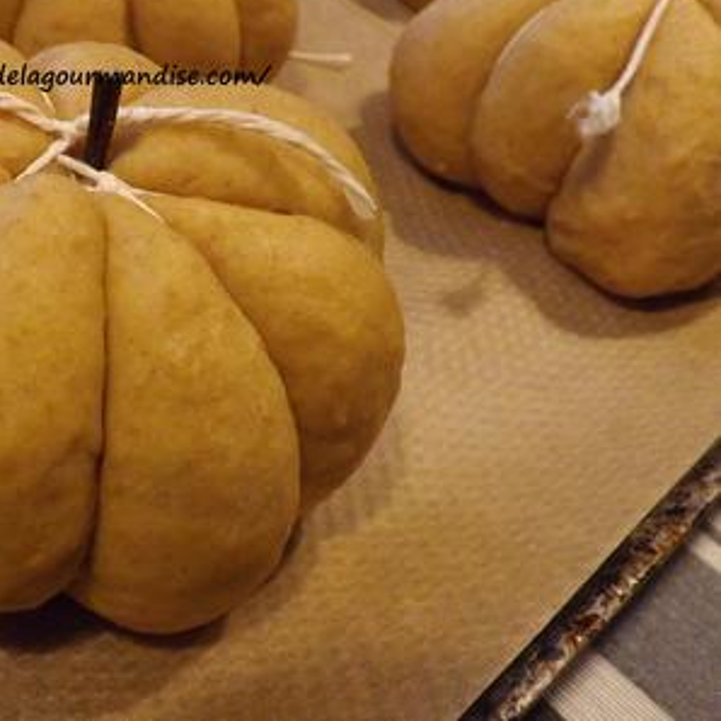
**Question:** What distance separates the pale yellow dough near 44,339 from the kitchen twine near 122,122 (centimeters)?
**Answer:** 4.1

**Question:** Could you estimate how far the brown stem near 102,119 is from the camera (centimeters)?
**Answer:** 24.9

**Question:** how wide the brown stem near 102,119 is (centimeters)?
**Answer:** 0.4

